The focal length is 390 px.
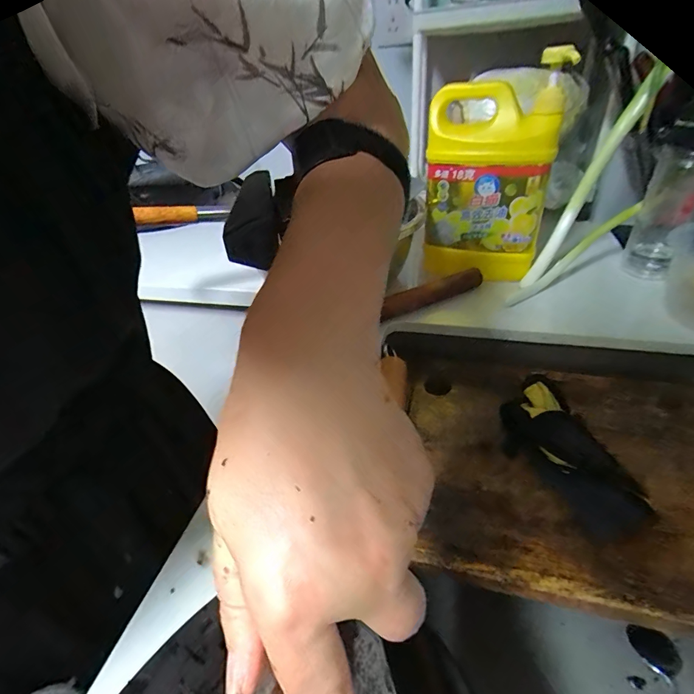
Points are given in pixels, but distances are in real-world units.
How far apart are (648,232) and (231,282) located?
0.575 metres

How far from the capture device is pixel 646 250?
531mm

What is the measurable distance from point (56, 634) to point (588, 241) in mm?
670

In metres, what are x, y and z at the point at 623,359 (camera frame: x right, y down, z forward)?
(0.302, 0.014, 0.430)

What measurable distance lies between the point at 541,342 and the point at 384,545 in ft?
1.308

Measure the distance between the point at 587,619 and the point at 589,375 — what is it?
24.5 cm

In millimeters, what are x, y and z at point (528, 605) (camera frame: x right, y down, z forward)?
(175, 249, 379)

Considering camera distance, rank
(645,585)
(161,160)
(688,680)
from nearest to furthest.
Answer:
1. (161,160)
2. (645,585)
3. (688,680)

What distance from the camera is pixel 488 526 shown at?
12.50 inches

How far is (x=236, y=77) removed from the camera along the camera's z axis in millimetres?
178

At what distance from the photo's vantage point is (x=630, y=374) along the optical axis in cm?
42.8

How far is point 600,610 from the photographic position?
0.889 ft

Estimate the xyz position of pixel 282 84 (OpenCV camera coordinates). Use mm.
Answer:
(-30, -121, 182)

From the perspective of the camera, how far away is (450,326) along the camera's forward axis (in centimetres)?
47.3

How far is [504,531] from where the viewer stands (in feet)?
1.024

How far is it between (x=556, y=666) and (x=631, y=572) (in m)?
0.148

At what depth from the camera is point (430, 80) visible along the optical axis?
75.4 centimetres

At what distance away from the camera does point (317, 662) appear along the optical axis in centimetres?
11.5

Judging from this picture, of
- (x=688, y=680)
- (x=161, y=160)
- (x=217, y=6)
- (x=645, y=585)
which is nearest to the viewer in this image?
(x=217, y=6)

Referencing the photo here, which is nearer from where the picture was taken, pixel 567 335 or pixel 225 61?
pixel 225 61

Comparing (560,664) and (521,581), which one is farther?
(560,664)

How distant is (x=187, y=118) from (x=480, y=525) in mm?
343

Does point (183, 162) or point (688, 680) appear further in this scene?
point (688, 680)
